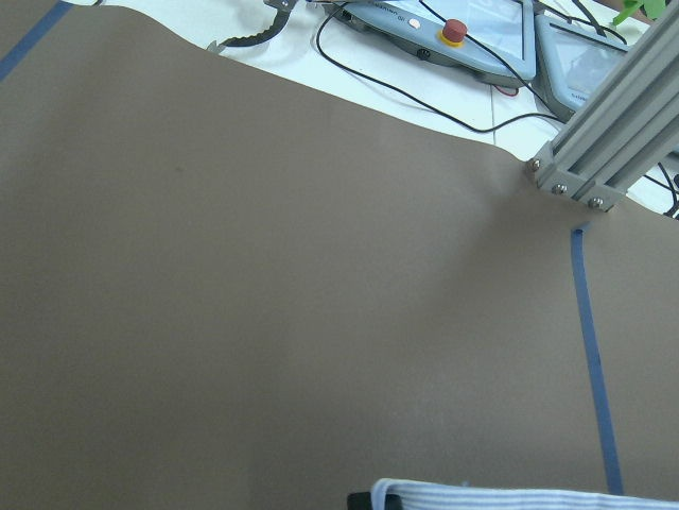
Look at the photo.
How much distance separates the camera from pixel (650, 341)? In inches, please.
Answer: 13.1 in
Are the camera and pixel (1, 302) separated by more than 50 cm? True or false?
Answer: false
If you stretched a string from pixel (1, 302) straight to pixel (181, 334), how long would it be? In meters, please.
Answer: 0.081 m
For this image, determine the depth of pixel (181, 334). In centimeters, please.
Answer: 24.1 cm
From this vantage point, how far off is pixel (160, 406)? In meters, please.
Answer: 0.220 m
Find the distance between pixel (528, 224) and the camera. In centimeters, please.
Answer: 36.0 cm
